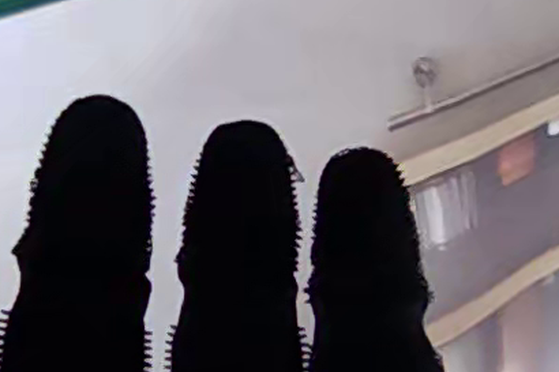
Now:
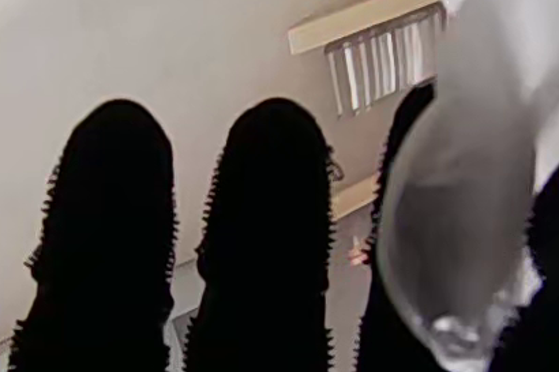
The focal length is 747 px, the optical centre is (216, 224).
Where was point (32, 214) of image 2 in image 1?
out of view
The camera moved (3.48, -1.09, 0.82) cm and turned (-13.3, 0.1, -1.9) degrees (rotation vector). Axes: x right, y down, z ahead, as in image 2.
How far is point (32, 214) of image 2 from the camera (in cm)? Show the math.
In image 1: out of view, so can't triangulate
Depth ≈ 69.5 cm
